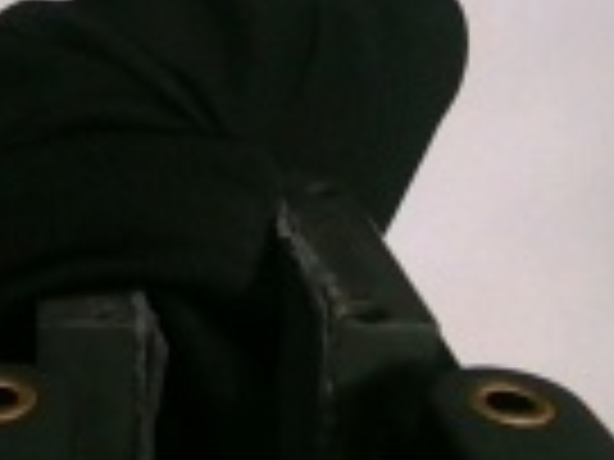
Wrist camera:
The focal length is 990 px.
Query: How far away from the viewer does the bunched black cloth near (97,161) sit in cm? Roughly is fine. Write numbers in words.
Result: nine centimetres
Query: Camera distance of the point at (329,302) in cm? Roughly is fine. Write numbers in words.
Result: nine centimetres
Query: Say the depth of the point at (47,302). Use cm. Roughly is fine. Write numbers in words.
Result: nine centimetres
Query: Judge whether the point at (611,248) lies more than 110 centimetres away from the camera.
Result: no
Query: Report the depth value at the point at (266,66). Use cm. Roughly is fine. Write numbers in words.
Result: thirteen centimetres
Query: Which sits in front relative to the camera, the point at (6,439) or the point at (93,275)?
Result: the point at (6,439)
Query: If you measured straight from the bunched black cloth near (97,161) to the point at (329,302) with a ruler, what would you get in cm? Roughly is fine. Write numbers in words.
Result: three centimetres
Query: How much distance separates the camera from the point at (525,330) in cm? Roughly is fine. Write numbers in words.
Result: fifty-two centimetres
